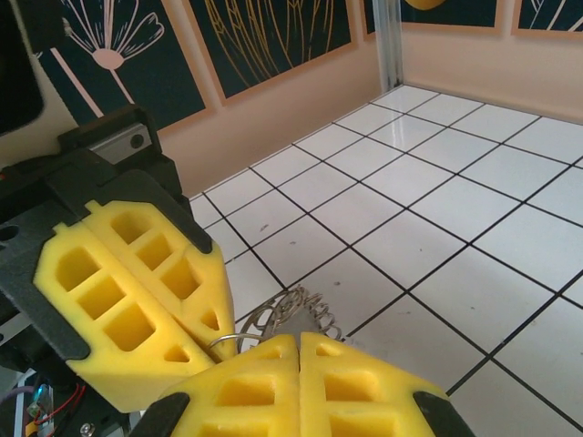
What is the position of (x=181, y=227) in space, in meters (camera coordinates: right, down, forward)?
(-0.035, 0.002, 0.114)

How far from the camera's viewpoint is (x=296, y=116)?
2.543 feet

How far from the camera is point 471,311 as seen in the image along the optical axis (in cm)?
35.6

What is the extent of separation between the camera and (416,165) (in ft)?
1.840

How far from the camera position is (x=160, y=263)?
0.114 meters

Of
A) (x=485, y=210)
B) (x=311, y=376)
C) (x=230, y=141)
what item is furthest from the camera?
(x=230, y=141)

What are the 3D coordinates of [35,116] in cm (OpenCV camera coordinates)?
(-7.2, -3.0, 9.9)

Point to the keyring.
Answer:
(296, 311)

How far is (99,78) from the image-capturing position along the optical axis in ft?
1.860

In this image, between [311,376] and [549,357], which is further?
[549,357]

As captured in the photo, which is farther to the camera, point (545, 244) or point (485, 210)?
point (485, 210)

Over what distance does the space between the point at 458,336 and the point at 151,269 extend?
0.320m

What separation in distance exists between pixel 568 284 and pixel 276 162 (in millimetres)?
476

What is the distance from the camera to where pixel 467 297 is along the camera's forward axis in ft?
1.211

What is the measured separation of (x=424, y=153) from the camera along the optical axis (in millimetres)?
579

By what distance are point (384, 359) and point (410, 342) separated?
30 millimetres

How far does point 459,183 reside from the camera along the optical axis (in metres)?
0.504

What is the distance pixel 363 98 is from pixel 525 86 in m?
0.334
